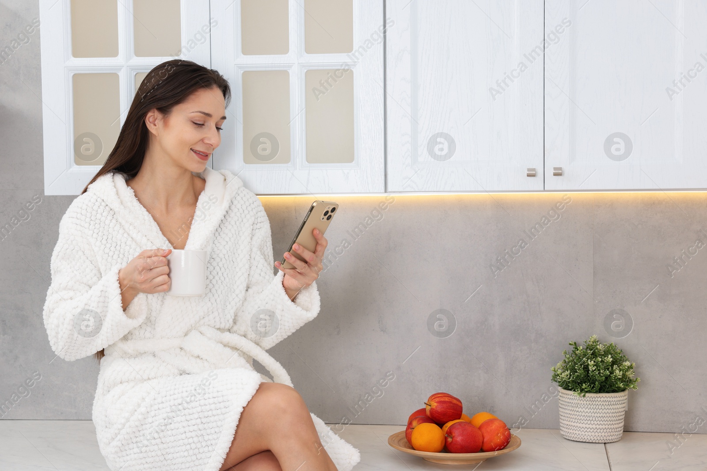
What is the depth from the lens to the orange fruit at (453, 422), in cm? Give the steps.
Edges: (442, 433), (465, 420)
True size parallel to the image plane ≈ 6.2 cm
Size in pixels = √((465 - 442)² + (433 - 420)²) = 26 px
Focal length ≈ 610 px
Distance = focal length · true size / size in pixels = 610 · 6.2 / 26 = 145.5 cm
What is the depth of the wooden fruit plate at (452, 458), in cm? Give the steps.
Edges: (387, 442), (519, 446)
True size parallel to the image plane ≈ 30.6 cm
Size in pixels = √((519 - 387)² + (446 - 442)²) = 132 px
Distance = focal length · true size / size in pixels = 610 · 30.6 / 132 = 141.4 cm
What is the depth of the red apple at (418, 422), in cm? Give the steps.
Edges: (406, 440), (431, 419)
True size parallel to the image plane ≈ 7.9 cm
Size in pixels = √((431 - 406)² + (440 - 419)²) = 33 px
Distance = focal length · true size / size in pixels = 610 · 7.9 / 33 = 146.0 cm
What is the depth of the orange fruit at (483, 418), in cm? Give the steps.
Edges: (471, 424), (492, 414)
True size parallel to the image plane ≈ 5.6 cm
Size in pixels = √((492 - 471)² + (424 - 414)²) = 23 px
Distance = focal length · true size / size in pixels = 610 · 5.6 / 23 = 148.5 cm
